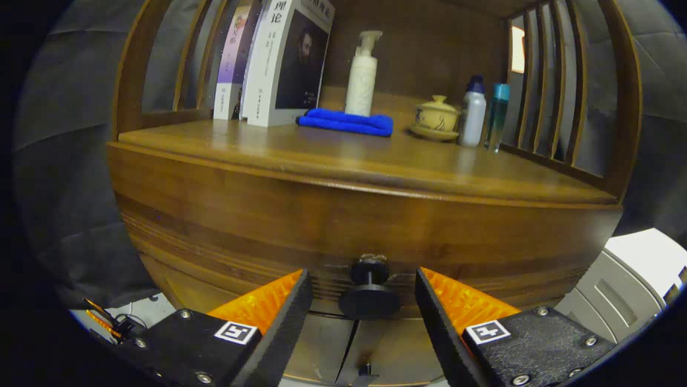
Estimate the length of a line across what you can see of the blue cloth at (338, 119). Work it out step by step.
True size ~ 12.8 cm
Edges: (304, 115), (392, 127)
Size in pixels = sqrt((392 - 304)**2 + (127 - 115)**2) = 89 px
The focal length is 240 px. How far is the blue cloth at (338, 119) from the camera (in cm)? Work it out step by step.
Depth = focal length * true size / size in pixels = 240 * 12.8 / 89 = 34.5 cm
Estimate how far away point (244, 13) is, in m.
0.26
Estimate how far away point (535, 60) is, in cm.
30.8
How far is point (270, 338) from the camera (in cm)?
6.6
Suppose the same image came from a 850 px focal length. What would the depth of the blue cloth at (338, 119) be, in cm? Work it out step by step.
Depth = focal length * true size / size in pixels = 850 * 12.8 / 89 = 122.2 cm
